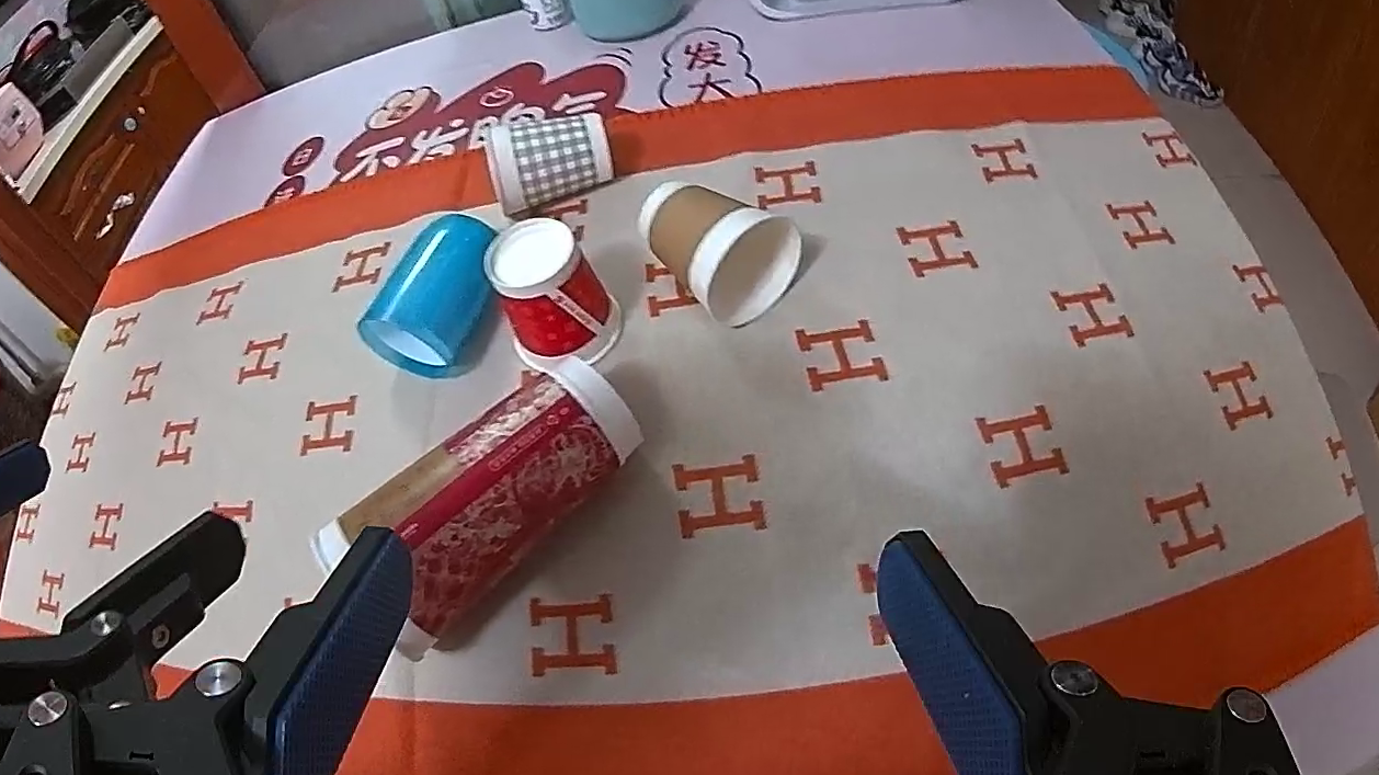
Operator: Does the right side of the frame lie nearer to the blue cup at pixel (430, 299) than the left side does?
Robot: No
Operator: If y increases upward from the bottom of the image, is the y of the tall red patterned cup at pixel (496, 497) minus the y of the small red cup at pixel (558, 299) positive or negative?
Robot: Negative
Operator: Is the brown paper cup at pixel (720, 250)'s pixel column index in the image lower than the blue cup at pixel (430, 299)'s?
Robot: No
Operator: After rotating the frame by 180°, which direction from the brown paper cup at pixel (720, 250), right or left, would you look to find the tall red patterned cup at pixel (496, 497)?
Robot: Right
